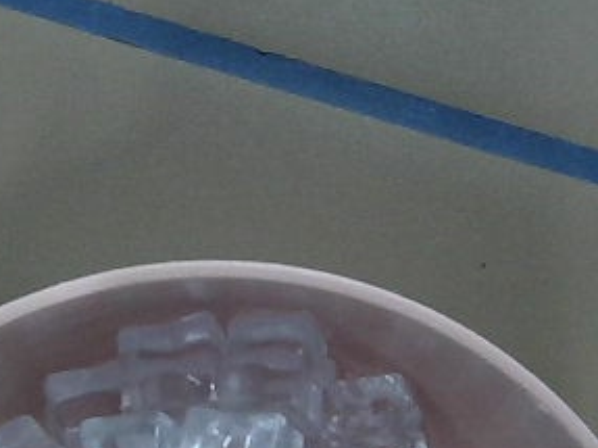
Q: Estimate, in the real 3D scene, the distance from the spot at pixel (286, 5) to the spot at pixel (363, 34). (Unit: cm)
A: Straight line: 2.5 cm.
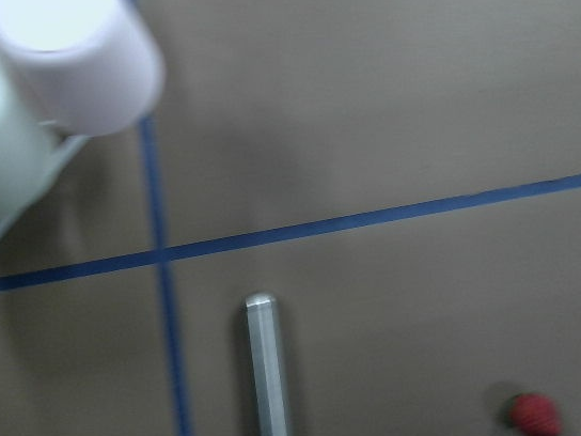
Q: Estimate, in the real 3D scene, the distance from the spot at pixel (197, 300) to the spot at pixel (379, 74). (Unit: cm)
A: Straight line: 22.0 cm.
